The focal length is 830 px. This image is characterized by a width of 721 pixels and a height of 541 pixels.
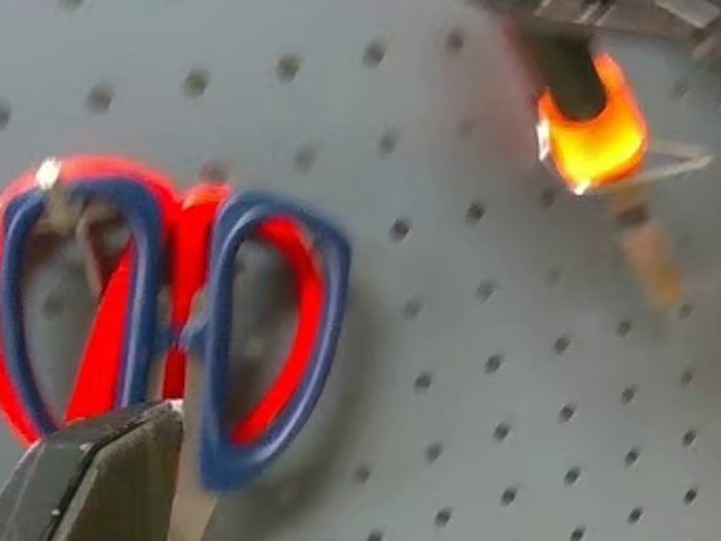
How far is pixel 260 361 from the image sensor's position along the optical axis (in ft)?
0.76

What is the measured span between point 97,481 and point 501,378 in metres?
0.20

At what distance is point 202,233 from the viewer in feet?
0.69

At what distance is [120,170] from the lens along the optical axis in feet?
0.67

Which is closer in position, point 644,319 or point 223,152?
point 223,152

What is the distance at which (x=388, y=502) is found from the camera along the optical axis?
0.849 feet

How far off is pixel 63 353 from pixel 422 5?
0.13 m

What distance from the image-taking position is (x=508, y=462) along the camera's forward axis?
269mm

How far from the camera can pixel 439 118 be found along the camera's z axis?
9.43 inches

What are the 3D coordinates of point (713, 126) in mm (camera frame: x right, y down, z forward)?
(113, -46, 265)

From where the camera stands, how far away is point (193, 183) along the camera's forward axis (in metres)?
0.22

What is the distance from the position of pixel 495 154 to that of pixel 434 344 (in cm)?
6.0

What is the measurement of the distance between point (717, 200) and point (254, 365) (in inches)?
6.35

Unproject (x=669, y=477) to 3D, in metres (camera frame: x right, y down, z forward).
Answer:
(0.113, 0.075, 0.292)

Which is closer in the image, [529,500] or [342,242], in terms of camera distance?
[342,242]

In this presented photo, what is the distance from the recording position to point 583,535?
28.5 centimetres

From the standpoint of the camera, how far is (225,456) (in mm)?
212

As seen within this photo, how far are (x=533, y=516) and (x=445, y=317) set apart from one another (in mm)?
82

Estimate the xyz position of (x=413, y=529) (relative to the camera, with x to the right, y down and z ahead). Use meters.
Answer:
(0.017, 0.085, 0.264)

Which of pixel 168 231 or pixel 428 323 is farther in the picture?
pixel 428 323

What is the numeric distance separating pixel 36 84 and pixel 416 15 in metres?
0.10
